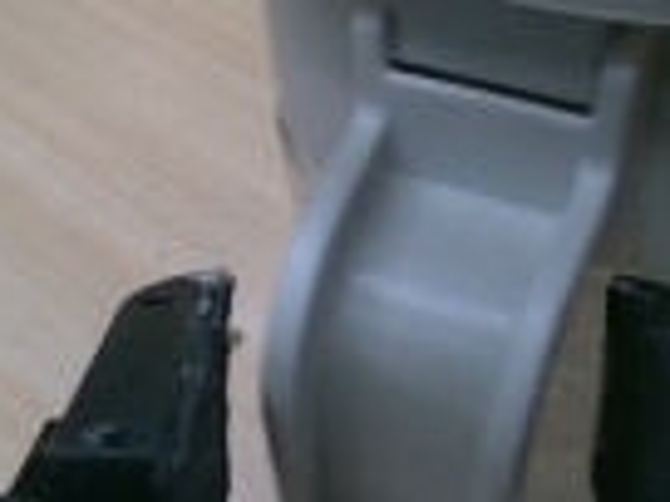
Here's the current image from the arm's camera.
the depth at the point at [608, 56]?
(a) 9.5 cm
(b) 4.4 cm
a

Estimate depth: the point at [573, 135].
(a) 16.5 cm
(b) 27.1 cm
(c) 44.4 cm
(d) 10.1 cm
d

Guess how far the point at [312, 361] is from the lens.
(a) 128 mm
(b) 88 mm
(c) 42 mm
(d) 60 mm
b

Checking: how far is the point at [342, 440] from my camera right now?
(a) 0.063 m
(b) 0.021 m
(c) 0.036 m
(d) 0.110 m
d

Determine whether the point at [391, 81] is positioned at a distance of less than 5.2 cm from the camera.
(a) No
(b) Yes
a

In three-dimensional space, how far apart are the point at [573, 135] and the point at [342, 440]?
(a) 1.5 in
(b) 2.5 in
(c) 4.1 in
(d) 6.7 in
a

